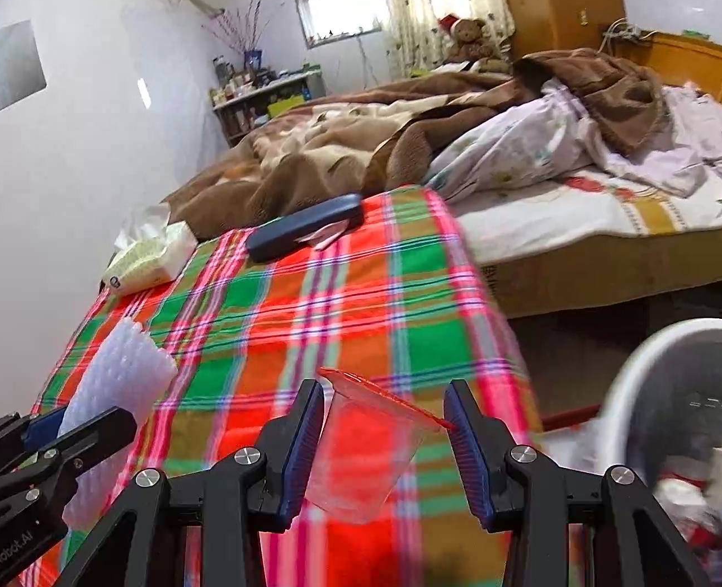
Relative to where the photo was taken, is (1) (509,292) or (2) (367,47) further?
(2) (367,47)

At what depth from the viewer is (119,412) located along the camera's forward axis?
0.118 metres

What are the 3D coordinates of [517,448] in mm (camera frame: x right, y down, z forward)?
(39, 39, 75)

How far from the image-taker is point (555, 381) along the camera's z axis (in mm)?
633

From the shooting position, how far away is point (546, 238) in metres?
0.500

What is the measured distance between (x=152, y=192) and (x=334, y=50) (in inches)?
66.45

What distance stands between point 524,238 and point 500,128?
22.5 centimetres

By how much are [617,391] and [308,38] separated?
2812 mm

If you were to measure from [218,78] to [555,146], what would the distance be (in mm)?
2486

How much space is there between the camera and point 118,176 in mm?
1245

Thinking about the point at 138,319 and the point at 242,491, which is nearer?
the point at 242,491

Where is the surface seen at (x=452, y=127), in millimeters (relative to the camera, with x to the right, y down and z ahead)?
(169, -314, 580)

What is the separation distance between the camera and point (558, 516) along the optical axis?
0.051m

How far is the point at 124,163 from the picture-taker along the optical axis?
1277 millimetres

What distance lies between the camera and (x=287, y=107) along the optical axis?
2.081 meters

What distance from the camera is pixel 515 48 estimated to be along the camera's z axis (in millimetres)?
1831

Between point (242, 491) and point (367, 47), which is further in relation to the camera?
point (367, 47)

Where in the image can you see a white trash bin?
[640, 360]
